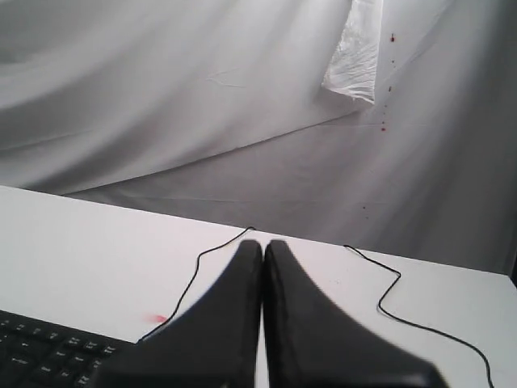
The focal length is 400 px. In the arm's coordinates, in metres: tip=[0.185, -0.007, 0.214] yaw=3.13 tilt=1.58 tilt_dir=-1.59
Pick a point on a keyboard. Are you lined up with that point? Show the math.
Keyboard: at (42, 353)
Going straight down, the gripper lands: below the picture
Offset right in the picture ~ -0.183 m
Offset up in the picture ~ 0.200 m
Picture right, in the arm's axes = (cos(yaw), sin(yaw)) = (cos(3.13), sin(3.13)) = (-1.000, 0.012)
Picture up, in the arm's axes = (-sin(yaw), cos(yaw)) = (-0.012, -1.000)
Move = offset right * picture right + offset up * picture up = -0.183 * (-1.000, 0.012) + 0.200 * (-0.012, -1.000) = (0.181, -0.202) m
Goal = tip + move = (0.185, -0.007) + (0.181, -0.202) = (0.366, -0.209) m
Length of the move = sqrt(0.181**2 + (-0.202)**2) = 0.271 m
Lined up (within 0.02 m)? 0.271 >= 0.02, so no
